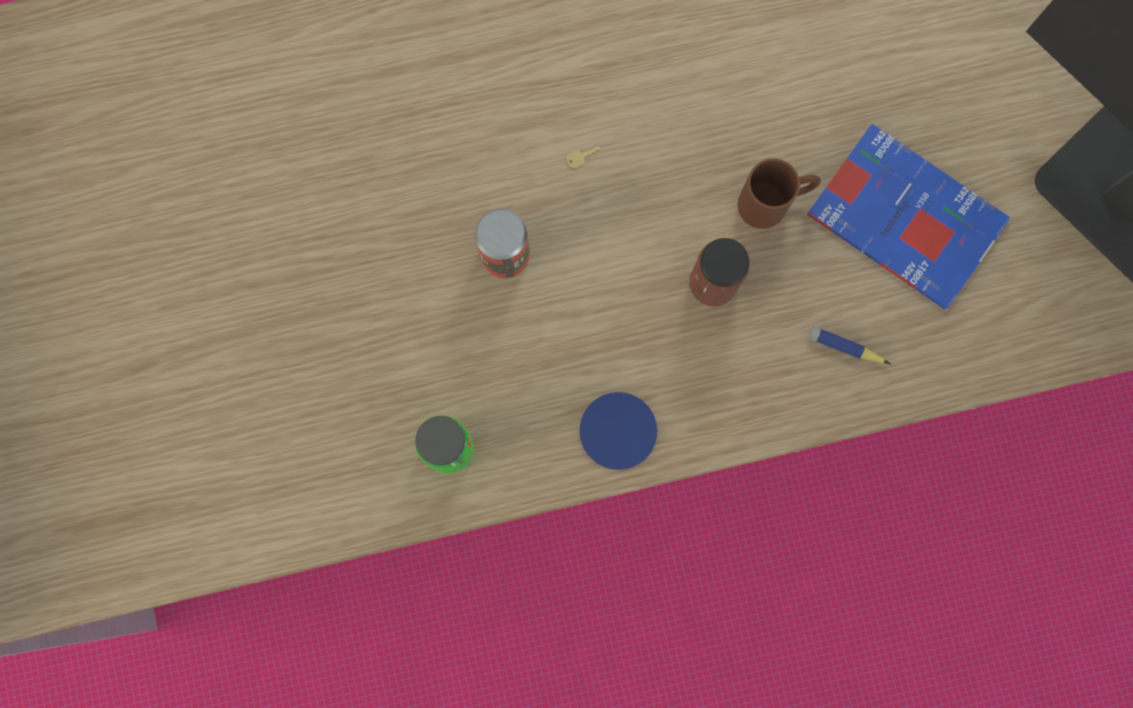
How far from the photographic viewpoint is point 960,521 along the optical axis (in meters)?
2.648

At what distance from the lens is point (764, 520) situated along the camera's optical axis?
104.29 inches

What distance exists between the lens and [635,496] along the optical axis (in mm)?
2656

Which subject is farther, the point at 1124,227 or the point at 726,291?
the point at 1124,227

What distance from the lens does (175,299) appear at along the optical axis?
1808 mm

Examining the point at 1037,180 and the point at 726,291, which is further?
the point at 1037,180

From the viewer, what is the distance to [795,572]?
2.634 m

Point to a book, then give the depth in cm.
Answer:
(908,216), 181.4 cm

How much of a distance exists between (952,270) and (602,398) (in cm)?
49.6

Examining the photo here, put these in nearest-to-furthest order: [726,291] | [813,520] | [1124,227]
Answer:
[726,291] → [1124,227] → [813,520]

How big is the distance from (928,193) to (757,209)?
253mm

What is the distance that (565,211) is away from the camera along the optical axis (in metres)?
1.825

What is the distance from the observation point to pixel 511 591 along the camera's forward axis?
8.625 feet

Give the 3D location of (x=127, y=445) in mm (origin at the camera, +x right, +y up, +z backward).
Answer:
(-574, -120, -1779)

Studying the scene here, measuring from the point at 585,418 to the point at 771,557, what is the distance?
987 millimetres

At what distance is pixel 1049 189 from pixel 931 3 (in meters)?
0.304

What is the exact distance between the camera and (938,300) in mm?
1796

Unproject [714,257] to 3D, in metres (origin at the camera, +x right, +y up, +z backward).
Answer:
(0.183, 0.119, -1.677)

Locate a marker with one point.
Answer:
[843,345]
